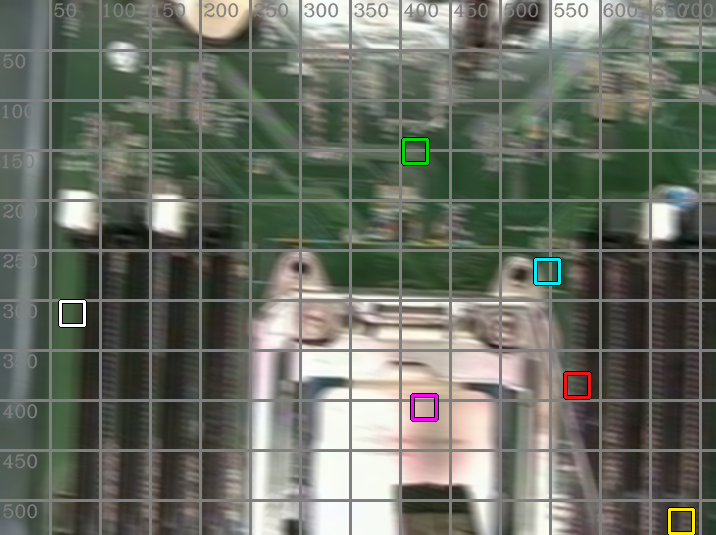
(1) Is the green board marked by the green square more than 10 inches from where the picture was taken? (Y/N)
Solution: N.
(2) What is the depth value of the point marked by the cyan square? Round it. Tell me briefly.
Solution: Depth: 7 inches.
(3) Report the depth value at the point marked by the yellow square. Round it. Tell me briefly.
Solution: Its depth is about 7 inches.
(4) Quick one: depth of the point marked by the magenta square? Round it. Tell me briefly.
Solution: Maybe 7 inches.
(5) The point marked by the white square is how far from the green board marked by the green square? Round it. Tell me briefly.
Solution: My estimate is 4 inches.
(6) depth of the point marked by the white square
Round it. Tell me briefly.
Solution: Roughly 7 inches.
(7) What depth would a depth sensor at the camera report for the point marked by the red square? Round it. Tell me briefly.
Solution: I'd say 7 inches.
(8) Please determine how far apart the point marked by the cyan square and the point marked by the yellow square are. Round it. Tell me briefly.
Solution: It's about 3 inches.
